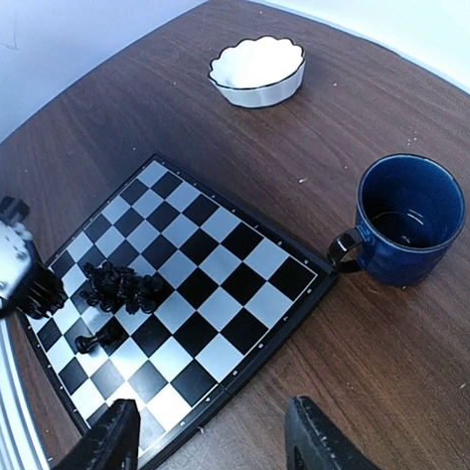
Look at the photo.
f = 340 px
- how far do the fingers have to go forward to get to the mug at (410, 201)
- Roughly 7.8 inches
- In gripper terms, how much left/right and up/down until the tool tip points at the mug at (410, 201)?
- 7.2 inches to the right; 0.3 inches up
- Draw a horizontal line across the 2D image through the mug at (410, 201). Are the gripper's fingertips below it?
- Yes
